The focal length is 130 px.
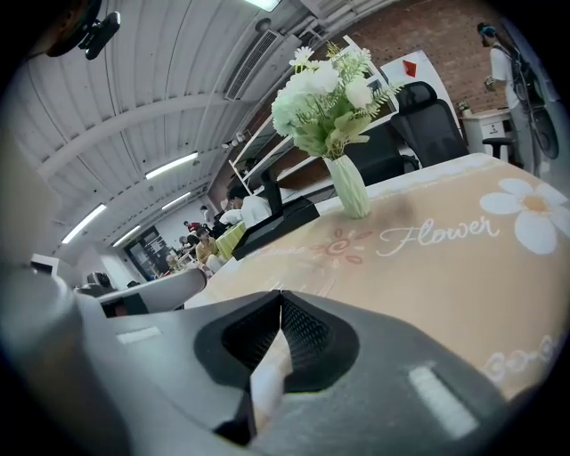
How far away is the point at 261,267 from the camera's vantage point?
0.30m

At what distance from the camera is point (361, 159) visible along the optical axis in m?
1.11

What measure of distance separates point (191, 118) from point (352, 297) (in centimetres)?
320.5

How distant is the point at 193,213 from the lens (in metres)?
4.61

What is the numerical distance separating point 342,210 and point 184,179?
5.10 m

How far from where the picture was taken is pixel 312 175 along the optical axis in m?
2.56

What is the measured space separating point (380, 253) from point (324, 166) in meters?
2.52

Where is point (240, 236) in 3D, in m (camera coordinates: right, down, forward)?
(-0.603, 0.161, 1.845)

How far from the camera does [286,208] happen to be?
57.9 centimetres

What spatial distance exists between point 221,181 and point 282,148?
3.46 metres

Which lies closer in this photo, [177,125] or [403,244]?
[403,244]

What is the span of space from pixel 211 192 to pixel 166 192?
6.393ft

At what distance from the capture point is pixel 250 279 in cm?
28.0

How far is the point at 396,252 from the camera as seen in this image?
13.7cm

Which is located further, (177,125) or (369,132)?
(177,125)

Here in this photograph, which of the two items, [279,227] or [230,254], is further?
[230,254]

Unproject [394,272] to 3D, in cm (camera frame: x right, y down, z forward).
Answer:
(12.4, 5.3, 11.9)

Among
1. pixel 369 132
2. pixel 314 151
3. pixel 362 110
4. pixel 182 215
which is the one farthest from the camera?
pixel 182 215

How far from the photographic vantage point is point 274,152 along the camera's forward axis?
2.07 metres

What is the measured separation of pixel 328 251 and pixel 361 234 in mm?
63

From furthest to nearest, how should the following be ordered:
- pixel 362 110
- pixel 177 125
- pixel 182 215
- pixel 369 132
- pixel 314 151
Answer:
pixel 182 215, pixel 177 125, pixel 369 132, pixel 314 151, pixel 362 110

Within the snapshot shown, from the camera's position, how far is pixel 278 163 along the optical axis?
285.2cm

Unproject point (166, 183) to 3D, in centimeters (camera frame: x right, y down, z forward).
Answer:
(-342.7, -124.7, 316.8)
